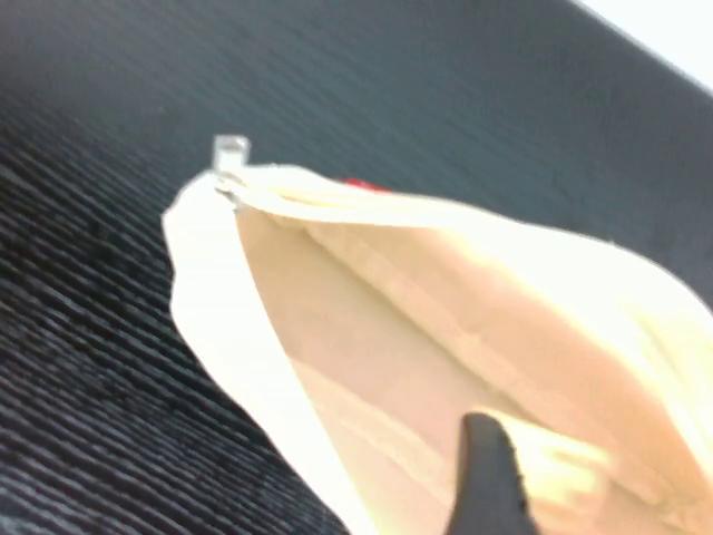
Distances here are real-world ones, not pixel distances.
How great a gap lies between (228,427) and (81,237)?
9.0cm

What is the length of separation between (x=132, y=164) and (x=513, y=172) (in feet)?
0.506

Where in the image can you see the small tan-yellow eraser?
(563, 474)

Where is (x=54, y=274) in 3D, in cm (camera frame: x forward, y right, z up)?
(25.3, -11.1, 0.3)

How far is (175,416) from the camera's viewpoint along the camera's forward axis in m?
0.249

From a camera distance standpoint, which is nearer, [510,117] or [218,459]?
[218,459]

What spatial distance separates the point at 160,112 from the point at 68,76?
0.038m

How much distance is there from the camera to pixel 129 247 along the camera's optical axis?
0.847 feet

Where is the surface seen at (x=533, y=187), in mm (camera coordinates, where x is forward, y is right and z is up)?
(285, 75, 40)

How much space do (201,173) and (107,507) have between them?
12.8 centimetres

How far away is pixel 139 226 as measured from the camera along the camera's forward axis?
0.259 meters

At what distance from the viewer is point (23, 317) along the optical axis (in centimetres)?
24.9

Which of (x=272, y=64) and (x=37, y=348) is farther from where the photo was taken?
(x=272, y=64)

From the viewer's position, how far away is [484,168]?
0.283 meters

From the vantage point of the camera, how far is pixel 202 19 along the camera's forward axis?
0.275m

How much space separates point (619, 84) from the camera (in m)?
0.297

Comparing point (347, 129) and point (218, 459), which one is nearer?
point (218, 459)

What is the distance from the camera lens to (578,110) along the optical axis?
293 millimetres
